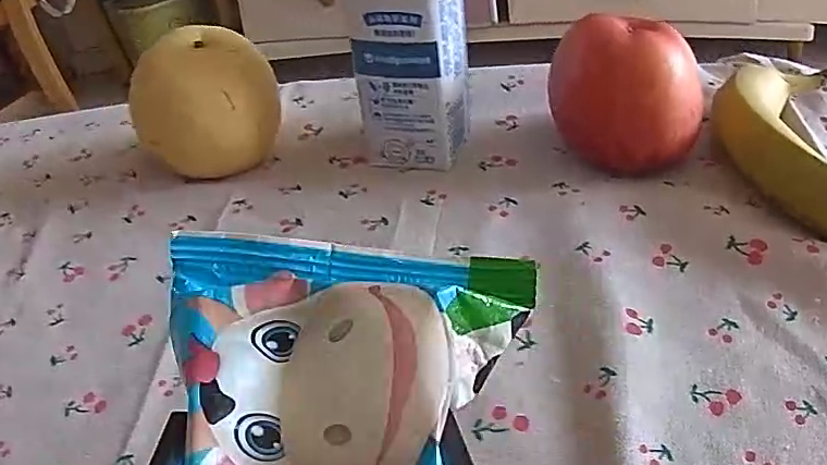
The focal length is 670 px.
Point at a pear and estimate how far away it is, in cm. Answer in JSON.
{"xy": [206, 102], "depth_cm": 32.0}
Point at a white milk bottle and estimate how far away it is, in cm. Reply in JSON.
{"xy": [407, 32], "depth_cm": 27.9}
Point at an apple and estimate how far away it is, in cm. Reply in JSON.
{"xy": [625, 92], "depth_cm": 26.5}
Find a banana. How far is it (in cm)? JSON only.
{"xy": [804, 173], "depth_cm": 23.0}
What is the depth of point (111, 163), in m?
0.395
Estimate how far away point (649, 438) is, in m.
0.189
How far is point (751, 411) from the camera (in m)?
0.185
